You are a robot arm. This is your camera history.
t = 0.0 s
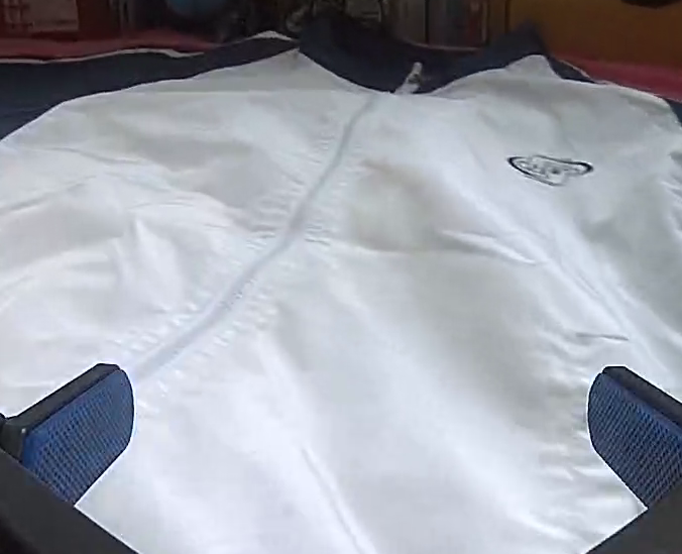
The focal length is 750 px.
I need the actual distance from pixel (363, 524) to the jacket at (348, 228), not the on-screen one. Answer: About 17.2 cm.
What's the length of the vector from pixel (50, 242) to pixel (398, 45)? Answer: About 38.6 cm.
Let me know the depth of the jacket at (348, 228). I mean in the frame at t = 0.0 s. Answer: About 33.0 cm.
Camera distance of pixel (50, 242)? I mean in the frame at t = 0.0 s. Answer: About 30.0 cm.
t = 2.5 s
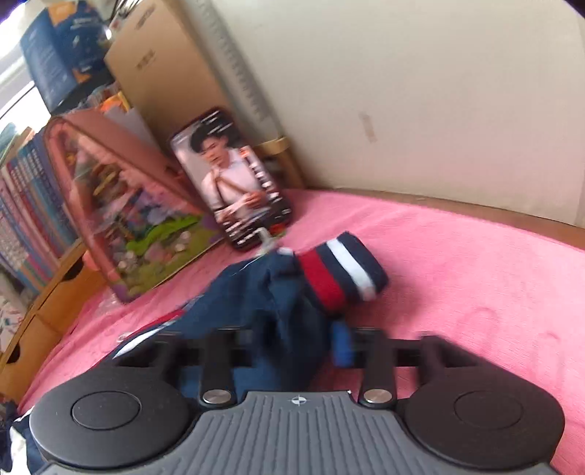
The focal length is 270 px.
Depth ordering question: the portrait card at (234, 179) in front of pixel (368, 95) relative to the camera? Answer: No.
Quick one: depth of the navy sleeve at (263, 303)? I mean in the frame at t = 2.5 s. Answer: About 12.8 cm.
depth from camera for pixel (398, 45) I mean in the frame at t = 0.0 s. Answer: About 59.9 cm.
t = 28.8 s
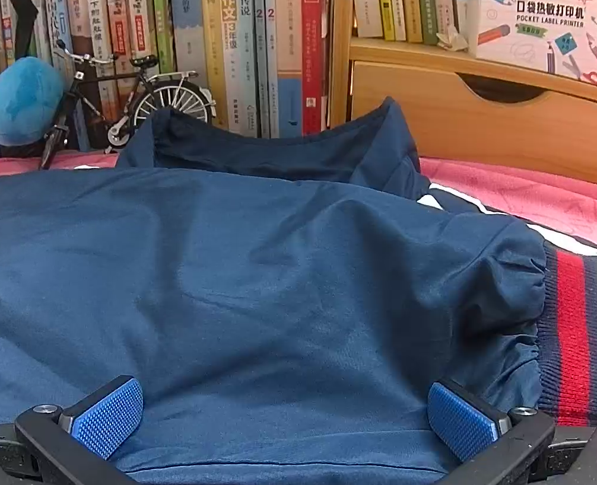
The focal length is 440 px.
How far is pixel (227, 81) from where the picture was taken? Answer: About 35.6 cm.
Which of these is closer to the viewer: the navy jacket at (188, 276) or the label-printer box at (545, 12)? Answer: The navy jacket.
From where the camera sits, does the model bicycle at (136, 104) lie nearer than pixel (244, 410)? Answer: No.
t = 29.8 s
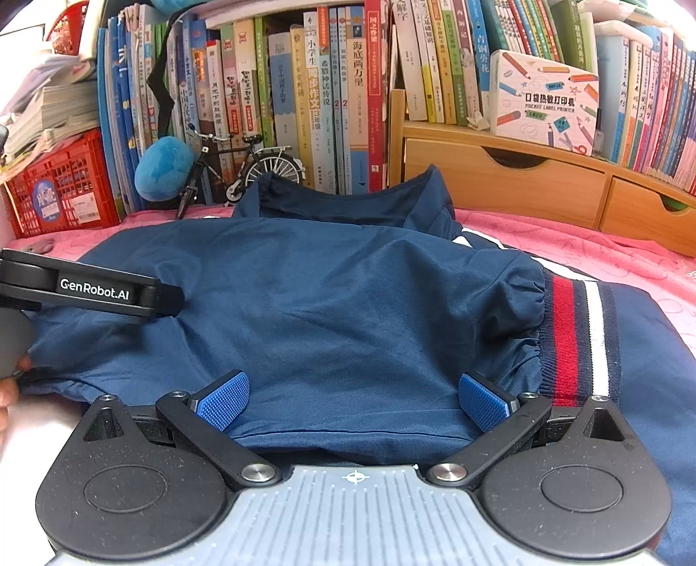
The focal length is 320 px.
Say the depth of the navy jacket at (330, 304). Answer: About 16.0 cm.
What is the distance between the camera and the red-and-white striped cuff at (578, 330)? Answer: About 14.0 cm.
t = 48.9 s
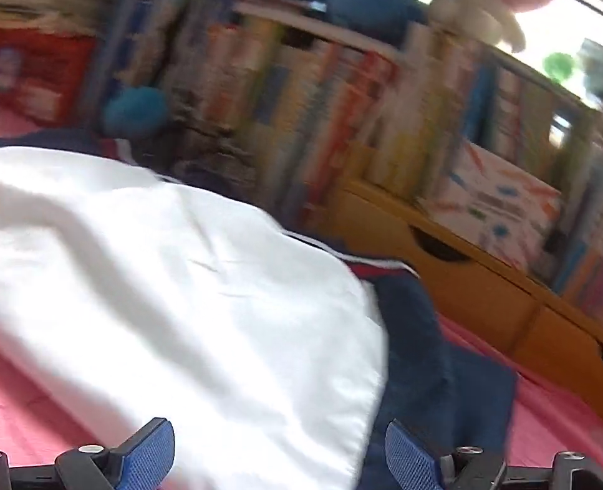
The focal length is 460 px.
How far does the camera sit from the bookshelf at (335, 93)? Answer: About 51.7 cm.
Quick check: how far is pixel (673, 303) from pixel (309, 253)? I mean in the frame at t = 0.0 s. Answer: About 14.7 cm.
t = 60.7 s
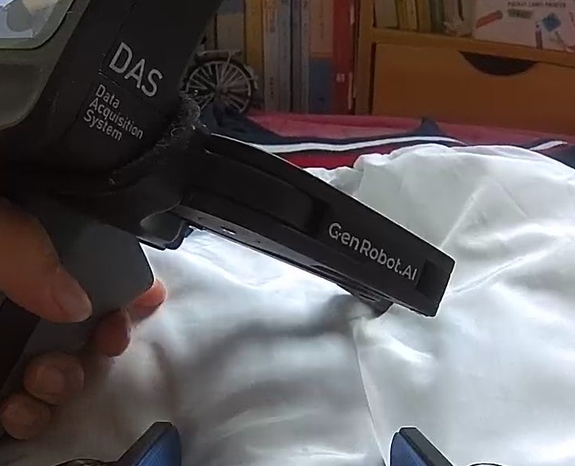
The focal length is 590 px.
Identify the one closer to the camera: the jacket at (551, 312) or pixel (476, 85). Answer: The jacket at (551, 312).
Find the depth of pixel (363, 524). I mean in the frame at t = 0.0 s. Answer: About 17.9 cm.
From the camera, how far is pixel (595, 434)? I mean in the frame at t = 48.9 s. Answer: About 36.6 cm.
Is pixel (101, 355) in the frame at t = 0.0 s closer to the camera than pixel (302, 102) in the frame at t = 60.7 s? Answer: Yes.
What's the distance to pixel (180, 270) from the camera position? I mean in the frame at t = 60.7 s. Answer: About 21.8 cm.
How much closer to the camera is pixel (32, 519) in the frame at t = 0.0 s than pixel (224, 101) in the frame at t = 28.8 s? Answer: 29.5 cm.
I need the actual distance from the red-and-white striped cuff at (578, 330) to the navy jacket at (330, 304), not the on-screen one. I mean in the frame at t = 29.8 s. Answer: About 13.0 cm.
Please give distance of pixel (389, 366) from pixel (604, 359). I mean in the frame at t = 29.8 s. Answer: About 11.3 cm.
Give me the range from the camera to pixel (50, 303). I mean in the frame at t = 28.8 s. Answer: About 15.1 cm.
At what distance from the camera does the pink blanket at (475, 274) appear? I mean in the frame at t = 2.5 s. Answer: About 13.8 cm.
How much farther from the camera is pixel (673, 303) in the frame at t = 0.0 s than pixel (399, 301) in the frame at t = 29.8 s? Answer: 10.6 cm.
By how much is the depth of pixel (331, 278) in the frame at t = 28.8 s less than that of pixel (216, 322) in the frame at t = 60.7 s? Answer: 3.3 cm.
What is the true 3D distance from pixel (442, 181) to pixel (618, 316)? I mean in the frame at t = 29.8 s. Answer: About 16.3 cm.
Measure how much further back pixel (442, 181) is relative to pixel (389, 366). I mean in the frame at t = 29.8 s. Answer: About 9.0 cm.
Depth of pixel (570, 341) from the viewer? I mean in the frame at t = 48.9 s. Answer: About 43.1 cm.
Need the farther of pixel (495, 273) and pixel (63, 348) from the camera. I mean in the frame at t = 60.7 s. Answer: Pixel (495, 273).
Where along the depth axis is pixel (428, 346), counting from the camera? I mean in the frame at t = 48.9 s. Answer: About 29.7 cm.
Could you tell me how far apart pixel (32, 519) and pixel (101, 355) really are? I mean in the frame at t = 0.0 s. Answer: About 17.0 cm.
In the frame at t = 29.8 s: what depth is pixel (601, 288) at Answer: About 15.9 cm.
